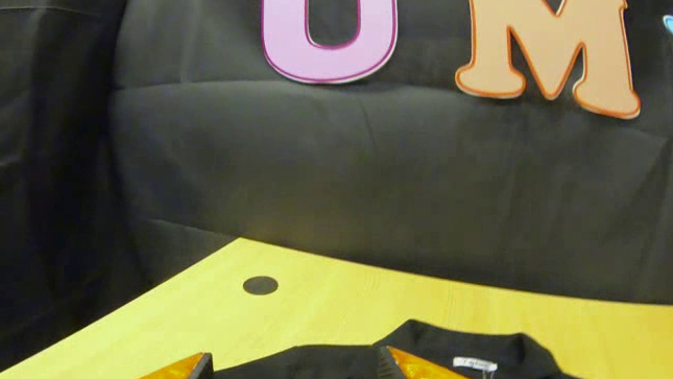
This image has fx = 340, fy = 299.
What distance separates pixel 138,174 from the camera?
0.797 m
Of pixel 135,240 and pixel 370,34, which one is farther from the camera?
pixel 135,240
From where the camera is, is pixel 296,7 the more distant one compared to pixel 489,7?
yes
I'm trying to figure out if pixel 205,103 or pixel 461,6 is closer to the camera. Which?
pixel 461,6
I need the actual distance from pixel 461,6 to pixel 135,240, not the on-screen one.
1.019 m
